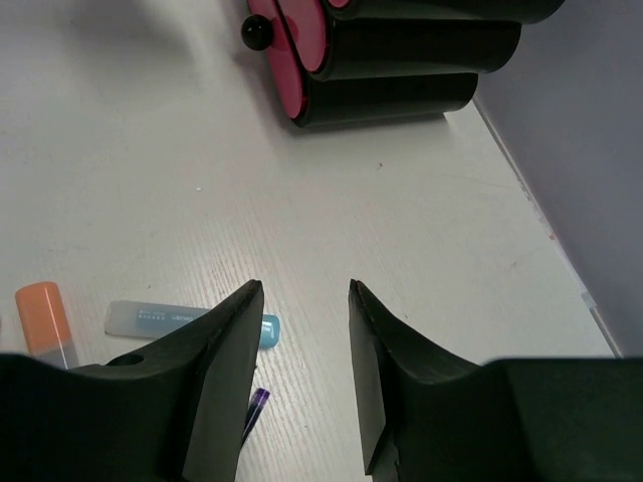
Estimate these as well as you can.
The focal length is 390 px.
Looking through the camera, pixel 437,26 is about 0.305 meters away.
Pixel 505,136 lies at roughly 0.492 meters from the camera.
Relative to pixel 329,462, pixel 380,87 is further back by 0.071 meters.
